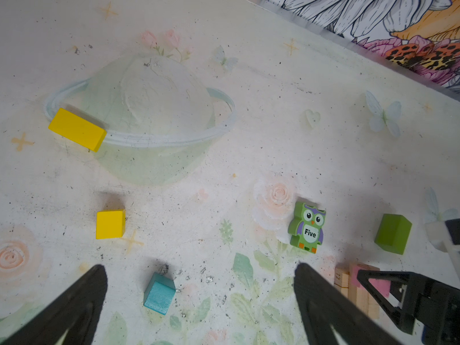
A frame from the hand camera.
Distance the end effector must still advance to come level with the teal cube @ 157,295? I need it in mm.
87 millimetres.
What is the separation between the fingertips and the yellow cube @ 109,223? I need it in mm.
183 millimetres.
the move, not forward, that aims the claw at the teal cube @ 157,295? I need it in mm.
Left 53 millimetres, then down 155 millimetres.
